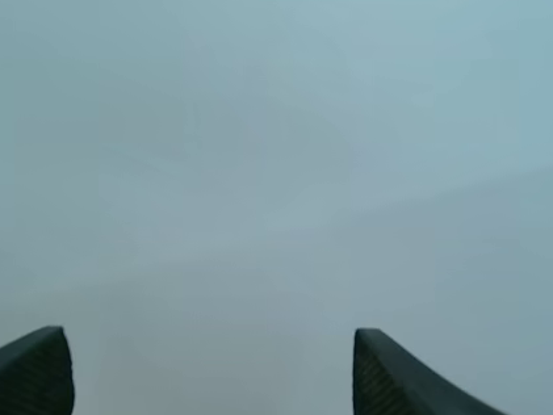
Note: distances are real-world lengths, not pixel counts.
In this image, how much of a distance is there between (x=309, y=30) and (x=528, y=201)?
0.154m

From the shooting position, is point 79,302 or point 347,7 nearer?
point 347,7

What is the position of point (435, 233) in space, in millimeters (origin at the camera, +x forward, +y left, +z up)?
(303, -94, -15)

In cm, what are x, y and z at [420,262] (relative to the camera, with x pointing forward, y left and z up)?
(31.6, -8.9, -3.4)

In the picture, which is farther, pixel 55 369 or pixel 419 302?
pixel 419 302

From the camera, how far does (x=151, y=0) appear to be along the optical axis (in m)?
0.248

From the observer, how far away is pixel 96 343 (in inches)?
15.53

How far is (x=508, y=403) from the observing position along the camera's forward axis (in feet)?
1.239

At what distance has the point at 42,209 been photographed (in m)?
0.327

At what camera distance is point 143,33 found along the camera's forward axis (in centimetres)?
25.7

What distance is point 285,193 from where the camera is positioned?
300 mm

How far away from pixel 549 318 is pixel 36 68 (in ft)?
1.134

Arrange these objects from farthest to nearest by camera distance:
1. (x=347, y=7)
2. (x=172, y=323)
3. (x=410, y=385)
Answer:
(x=172, y=323) → (x=347, y=7) → (x=410, y=385)

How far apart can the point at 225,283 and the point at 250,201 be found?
6.9 centimetres

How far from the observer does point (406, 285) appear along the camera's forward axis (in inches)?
12.90

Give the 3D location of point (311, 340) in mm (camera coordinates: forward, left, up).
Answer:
(365, -25, -96)

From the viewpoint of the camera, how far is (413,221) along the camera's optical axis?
11.82 inches

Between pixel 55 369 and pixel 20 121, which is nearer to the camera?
pixel 55 369

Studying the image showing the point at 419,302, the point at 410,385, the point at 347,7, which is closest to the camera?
the point at 410,385

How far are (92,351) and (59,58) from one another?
23.7 centimetres

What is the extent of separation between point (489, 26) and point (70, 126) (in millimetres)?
228

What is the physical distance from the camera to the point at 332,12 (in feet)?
0.794
